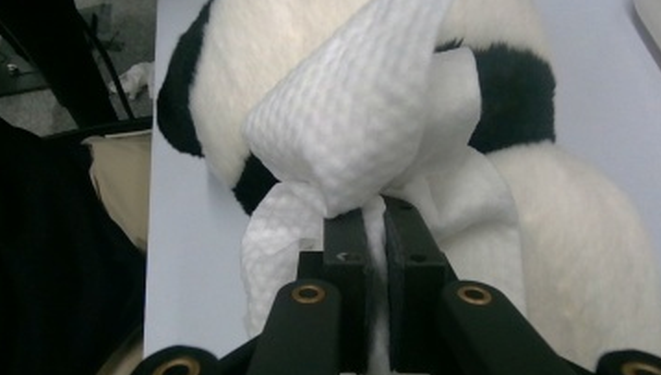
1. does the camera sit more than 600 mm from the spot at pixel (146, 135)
no
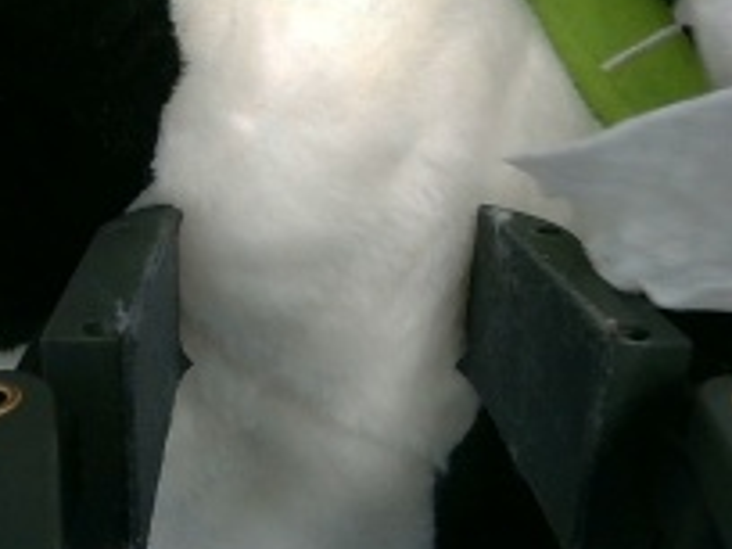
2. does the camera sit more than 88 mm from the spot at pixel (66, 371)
no
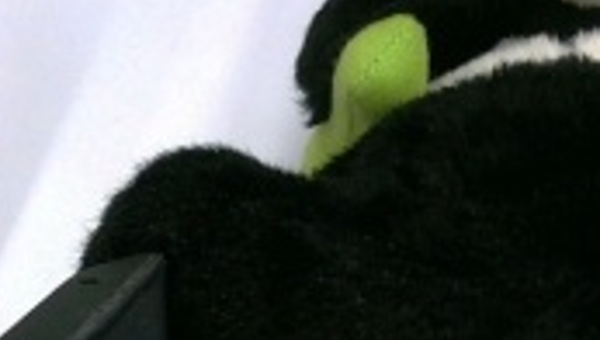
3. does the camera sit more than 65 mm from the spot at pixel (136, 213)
yes
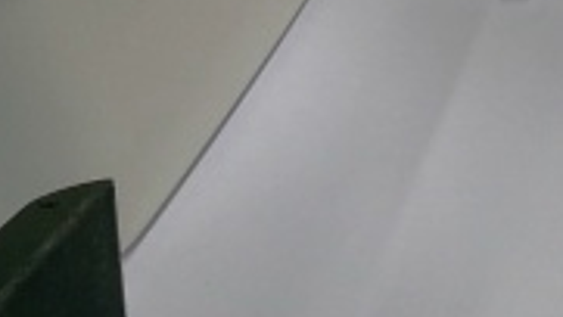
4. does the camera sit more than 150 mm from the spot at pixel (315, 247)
yes
